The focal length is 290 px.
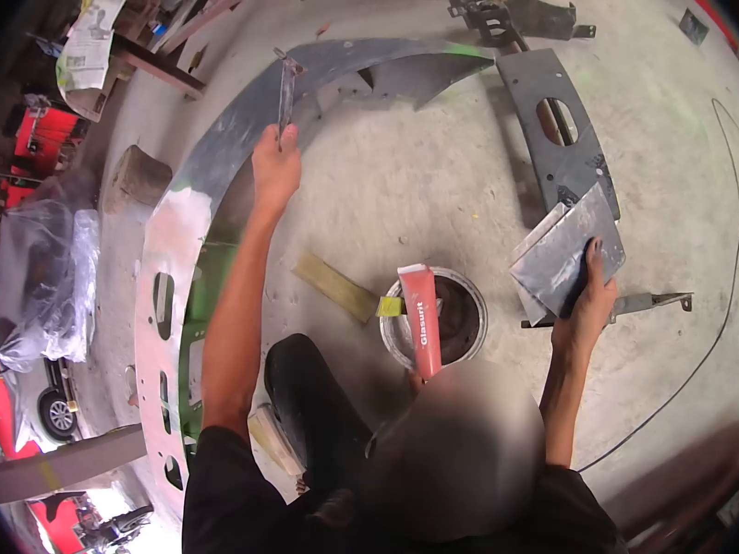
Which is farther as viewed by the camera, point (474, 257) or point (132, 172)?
point (132, 172)

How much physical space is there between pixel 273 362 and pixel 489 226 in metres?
0.554

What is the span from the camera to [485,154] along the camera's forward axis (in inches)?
23.27

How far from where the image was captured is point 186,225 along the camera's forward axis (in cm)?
46.8

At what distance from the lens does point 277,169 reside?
32.2 centimetres

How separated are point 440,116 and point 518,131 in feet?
0.661

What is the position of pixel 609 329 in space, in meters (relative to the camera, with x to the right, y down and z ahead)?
(0.550, 0.116, 0.472)

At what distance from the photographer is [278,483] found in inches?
28.93

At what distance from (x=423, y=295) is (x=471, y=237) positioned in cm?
26.3

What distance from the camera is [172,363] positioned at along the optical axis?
480 millimetres

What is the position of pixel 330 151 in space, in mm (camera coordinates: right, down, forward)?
(-103, -336, 706)

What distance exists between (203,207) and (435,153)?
52.4 centimetres

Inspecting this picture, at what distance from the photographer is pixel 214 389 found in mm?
287

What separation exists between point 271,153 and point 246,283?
0.169 metres

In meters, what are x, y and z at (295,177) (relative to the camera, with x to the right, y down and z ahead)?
(-0.094, -0.127, 0.340)

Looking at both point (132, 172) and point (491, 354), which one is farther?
point (132, 172)

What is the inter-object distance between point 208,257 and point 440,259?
0.620 metres

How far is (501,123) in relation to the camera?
0.578m

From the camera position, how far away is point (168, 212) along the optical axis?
47.8 centimetres

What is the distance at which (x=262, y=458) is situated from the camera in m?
0.732
